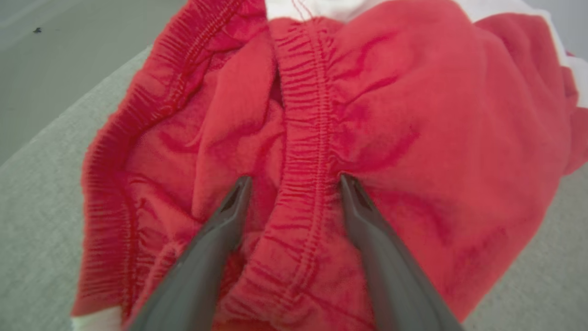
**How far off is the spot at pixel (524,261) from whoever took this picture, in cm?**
About 10.6 centimetres.

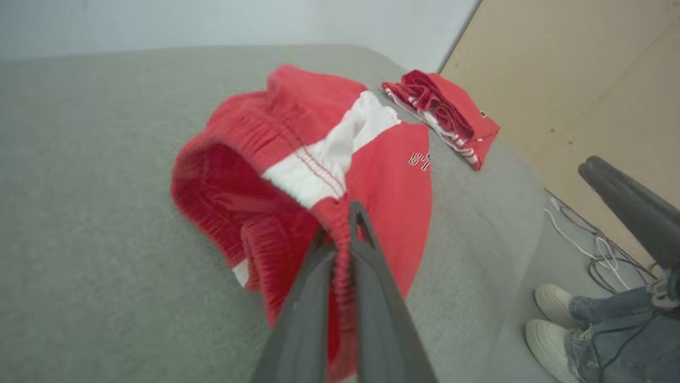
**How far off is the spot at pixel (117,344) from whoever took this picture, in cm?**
About 11.3 centimetres.

